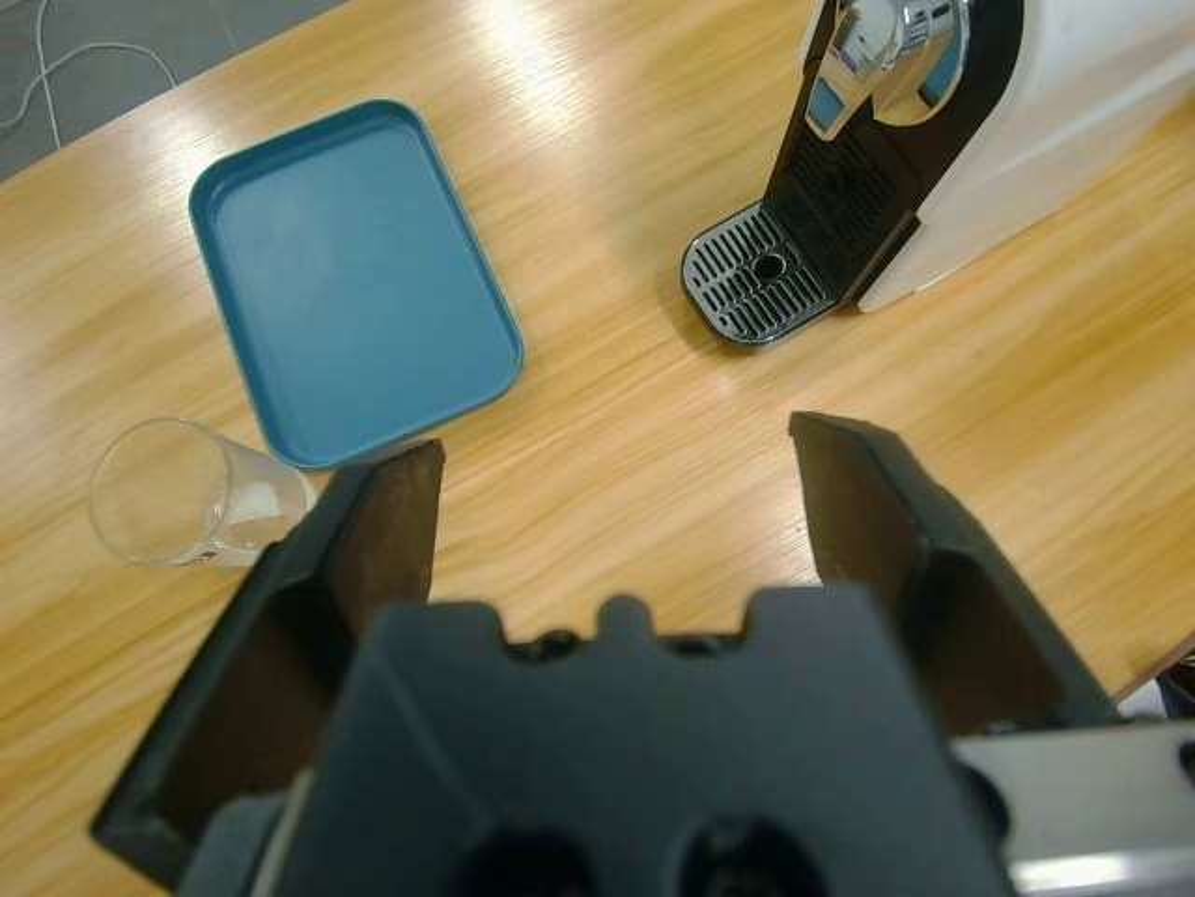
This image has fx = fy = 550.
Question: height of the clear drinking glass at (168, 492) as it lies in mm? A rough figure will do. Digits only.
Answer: 82

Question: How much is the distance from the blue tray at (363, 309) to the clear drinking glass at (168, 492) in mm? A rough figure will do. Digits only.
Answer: 158

